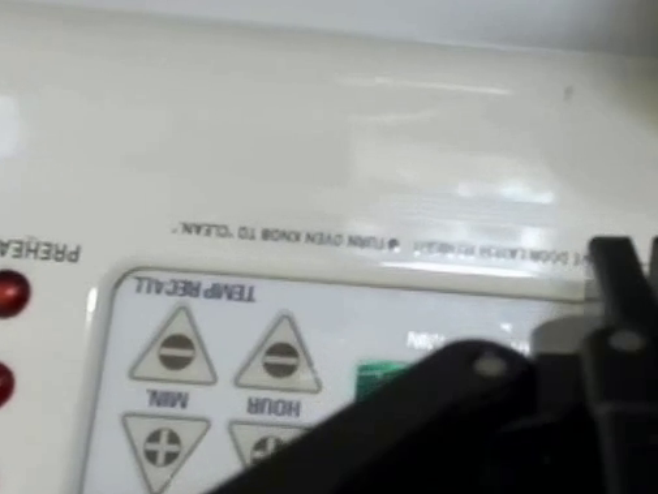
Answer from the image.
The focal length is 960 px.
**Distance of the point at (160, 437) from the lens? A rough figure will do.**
Approximately 0.19 meters.

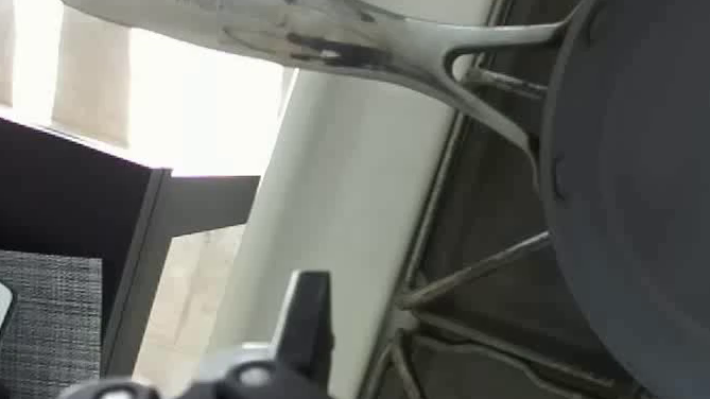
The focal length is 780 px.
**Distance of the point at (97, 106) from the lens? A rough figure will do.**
Approximately 1.52 meters.

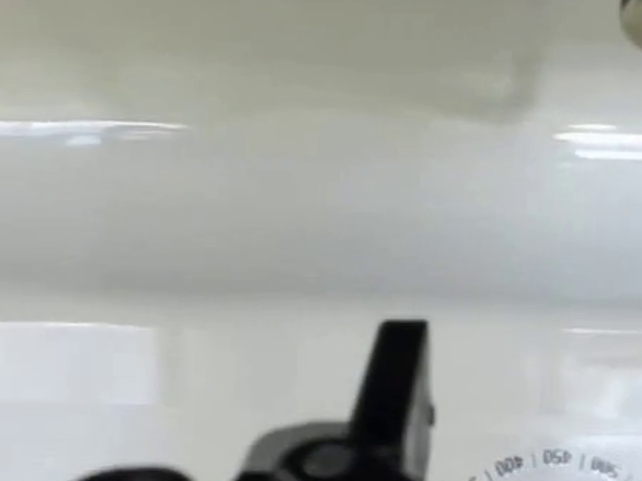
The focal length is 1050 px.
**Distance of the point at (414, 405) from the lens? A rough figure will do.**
Approximately 0.13 meters.

